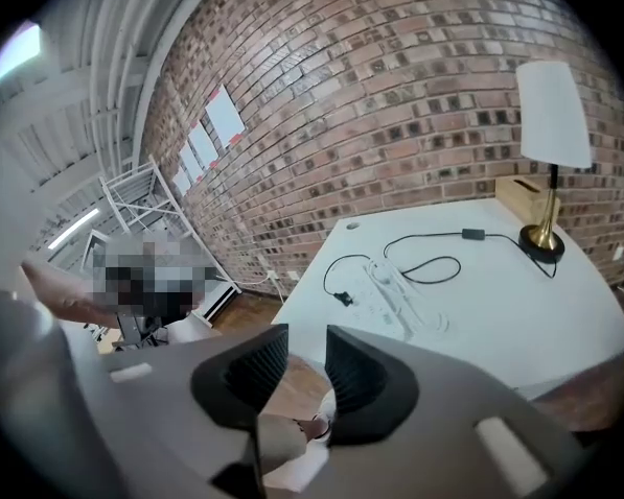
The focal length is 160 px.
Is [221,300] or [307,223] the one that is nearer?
[307,223]

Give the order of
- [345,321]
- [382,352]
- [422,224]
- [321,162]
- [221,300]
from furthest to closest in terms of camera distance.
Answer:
1. [221,300]
2. [321,162]
3. [422,224]
4. [345,321]
5. [382,352]

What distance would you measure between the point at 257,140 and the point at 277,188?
264 millimetres

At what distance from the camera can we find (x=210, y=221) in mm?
1298

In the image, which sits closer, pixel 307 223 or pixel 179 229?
pixel 307 223

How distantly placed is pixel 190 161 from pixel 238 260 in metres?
0.981

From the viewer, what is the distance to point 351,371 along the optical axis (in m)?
0.074

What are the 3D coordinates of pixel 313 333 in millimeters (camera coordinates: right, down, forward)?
(3, 173, 301)

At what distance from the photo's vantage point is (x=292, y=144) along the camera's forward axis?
0.612 metres

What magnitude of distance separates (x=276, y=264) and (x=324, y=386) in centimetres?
90.5

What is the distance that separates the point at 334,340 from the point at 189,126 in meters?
1.394

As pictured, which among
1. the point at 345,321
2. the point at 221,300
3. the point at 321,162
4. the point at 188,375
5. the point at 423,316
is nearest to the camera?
the point at 188,375

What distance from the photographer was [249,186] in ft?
2.815

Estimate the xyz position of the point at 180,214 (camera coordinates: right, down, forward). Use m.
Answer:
(-1.444, -0.382, 1.402)

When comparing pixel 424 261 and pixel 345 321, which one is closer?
pixel 345 321

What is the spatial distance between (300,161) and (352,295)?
1.992ft

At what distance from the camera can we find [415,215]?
1.666 ft

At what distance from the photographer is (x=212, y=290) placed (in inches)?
78.30

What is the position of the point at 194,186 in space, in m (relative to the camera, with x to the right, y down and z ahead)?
(-0.988, -0.534, 1.091)

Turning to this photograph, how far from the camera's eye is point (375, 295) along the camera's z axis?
0.288m

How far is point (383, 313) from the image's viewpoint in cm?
26.0

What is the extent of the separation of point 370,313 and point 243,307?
5.842 feet

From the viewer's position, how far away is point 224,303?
5.922ft
